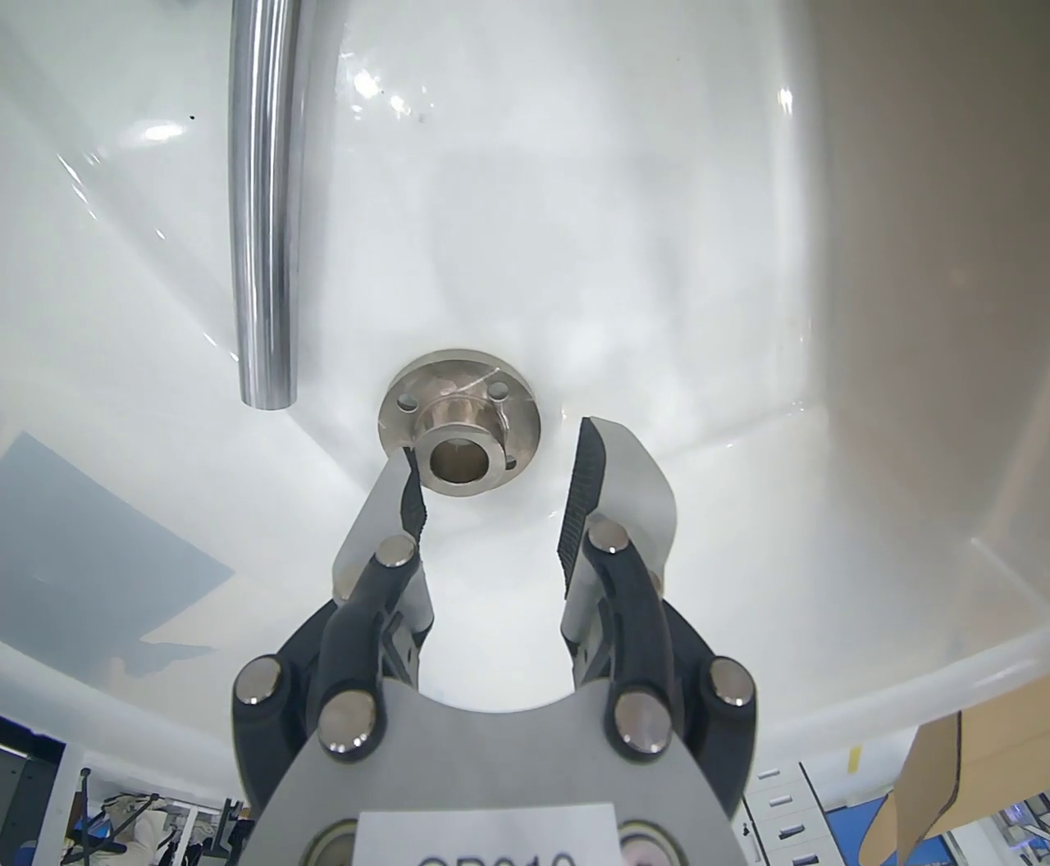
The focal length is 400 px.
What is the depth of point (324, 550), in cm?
18.1
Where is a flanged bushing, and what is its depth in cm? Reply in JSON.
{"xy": [458, 433], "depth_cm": 12.1}
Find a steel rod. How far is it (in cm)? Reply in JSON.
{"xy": [263, 205], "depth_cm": 9.5}
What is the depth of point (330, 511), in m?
0.169
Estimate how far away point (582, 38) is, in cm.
9.1
